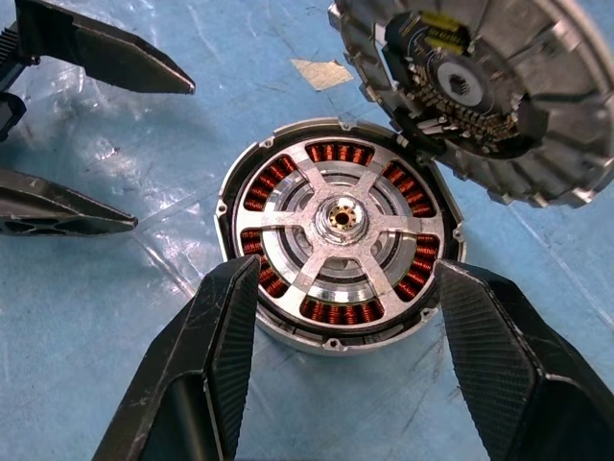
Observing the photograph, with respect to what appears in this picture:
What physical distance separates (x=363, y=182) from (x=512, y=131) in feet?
0.20

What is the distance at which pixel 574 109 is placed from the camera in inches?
3.31

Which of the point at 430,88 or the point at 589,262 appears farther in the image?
the point at 589,262

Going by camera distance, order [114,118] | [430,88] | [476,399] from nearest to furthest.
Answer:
[476,399], [430,88], [114,118]

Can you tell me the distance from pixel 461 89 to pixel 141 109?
0.16m

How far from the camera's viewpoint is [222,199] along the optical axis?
0.474 feet

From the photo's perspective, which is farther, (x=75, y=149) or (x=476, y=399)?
(x=75, y=149)

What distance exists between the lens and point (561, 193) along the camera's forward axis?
0.11 metres

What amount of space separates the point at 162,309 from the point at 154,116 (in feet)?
0.34

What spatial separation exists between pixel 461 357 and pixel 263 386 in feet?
0.29

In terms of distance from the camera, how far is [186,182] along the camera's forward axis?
0.18 m

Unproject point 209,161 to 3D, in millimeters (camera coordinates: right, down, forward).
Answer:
(-46, -34, 189)

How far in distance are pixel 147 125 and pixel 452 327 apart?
17.4cm

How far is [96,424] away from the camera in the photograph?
0.470 ft

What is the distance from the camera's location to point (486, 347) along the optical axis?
76 millimetres

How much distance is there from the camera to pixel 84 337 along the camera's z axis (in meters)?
0.15

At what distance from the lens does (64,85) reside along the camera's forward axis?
0.20 meters

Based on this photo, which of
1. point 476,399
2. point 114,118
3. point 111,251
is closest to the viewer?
point 476,399

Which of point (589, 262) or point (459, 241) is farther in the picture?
point (589, 262)

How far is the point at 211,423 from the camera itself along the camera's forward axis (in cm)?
6.4

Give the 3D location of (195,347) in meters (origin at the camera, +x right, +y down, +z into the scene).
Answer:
(-0.018, 0.020, 0.065)

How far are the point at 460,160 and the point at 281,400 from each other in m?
0.11

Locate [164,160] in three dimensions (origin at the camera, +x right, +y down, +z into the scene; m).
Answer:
(-0.068, -0.035, 0.188)
